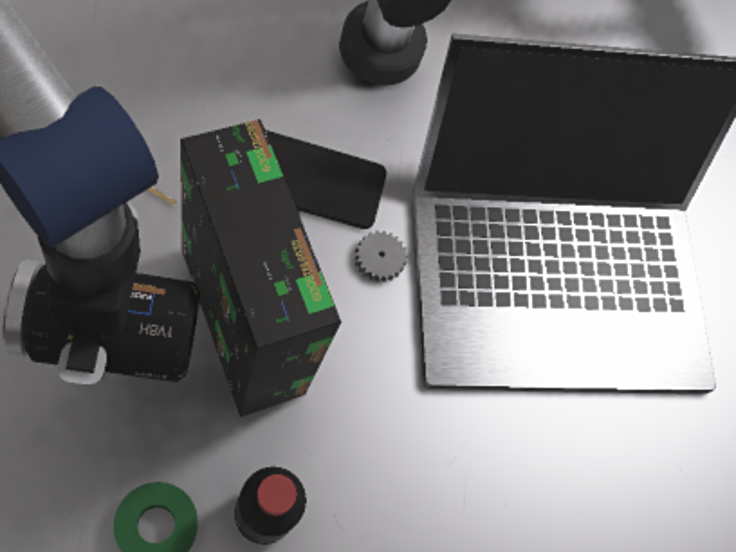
- How much extra depth does the laptop seen at (567, 215) have over the bottle seen at (269, 506)? (Unit: millimetres)
- 270 mm
- depth check: the spot at (127, 516) beyond the gear seen at (381, 257)? Yes or no?
- no
- From this vantage point, how far off is the spot at (453, 345)? (Unit: millimetres)
- 900 mm
- How far from the gear seen at (381, 257) is the laptop seen at (567, 215)? (Unit: millimetres)
- 212 mm
- From where the camera stands, is the spot at (403, 67) or the spot at (186, 524) closer?
- the spot at (186, 524)
- How far apart are the bottle seen at (269, 506) and the spot at (381, 258) in real space, point to point? (Unit: millimetres)
- 302 mm
